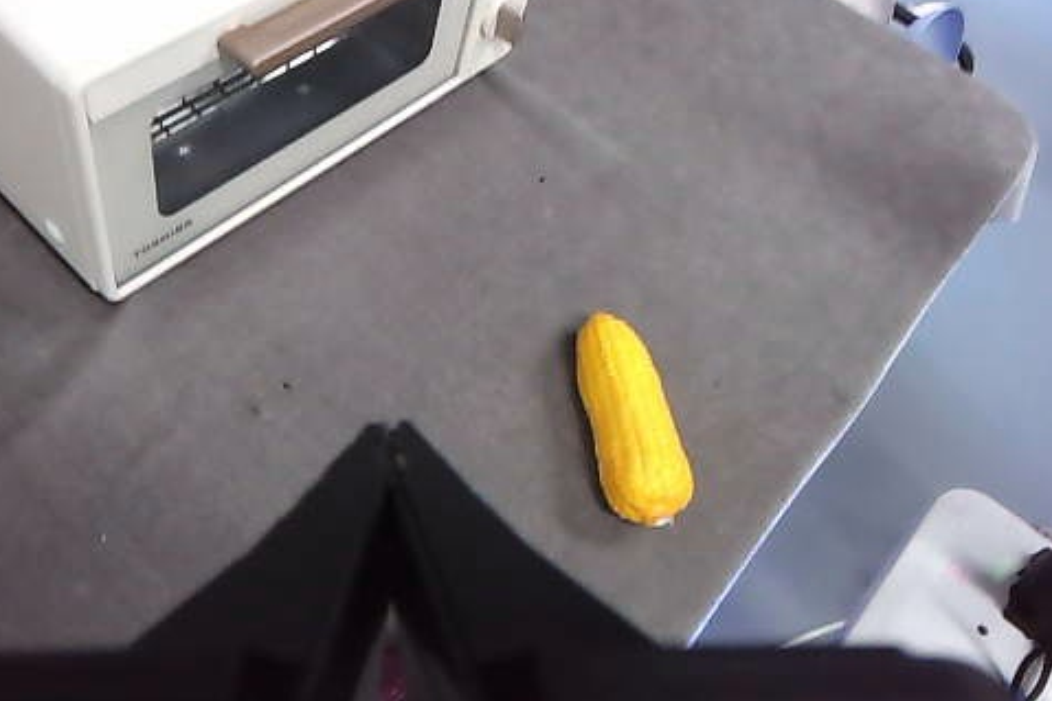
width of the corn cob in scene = 1.9 inches
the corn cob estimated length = 5.2 inches
